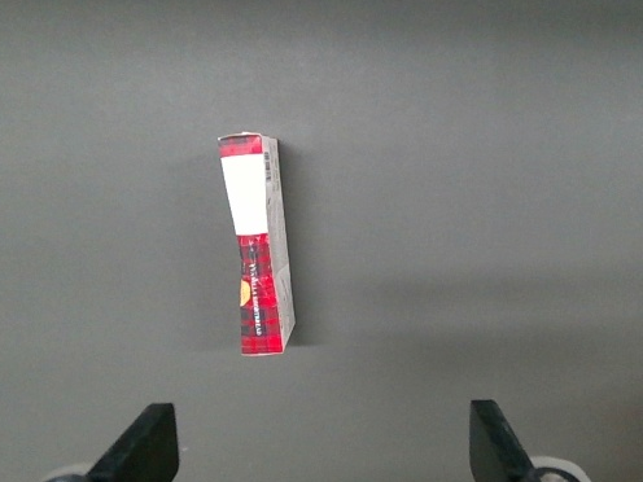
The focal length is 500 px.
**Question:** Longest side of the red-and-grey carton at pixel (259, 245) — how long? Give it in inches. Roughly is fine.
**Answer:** 8 in

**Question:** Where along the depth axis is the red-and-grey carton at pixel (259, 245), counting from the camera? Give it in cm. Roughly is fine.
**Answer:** 47 cm

